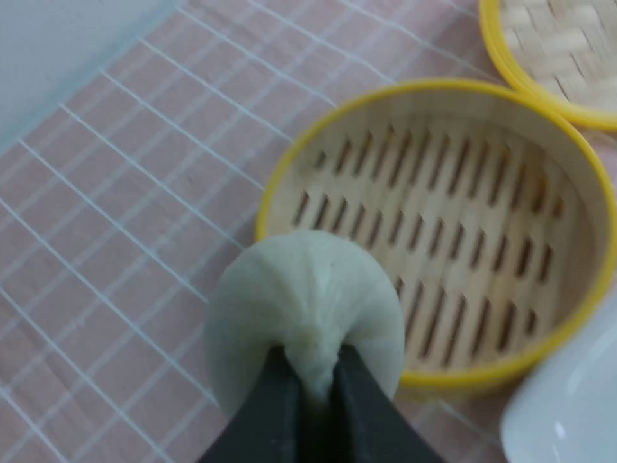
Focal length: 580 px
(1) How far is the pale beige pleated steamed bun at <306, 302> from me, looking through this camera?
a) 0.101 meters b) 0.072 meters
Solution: a)
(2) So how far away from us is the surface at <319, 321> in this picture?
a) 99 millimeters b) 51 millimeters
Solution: a)
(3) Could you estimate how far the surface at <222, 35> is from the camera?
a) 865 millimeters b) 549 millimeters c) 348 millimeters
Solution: b)
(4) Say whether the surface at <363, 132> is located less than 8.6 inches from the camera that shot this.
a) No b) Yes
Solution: a)
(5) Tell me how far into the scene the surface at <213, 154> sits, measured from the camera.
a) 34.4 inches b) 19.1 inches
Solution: b)
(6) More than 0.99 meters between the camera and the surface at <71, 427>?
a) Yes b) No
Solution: b)
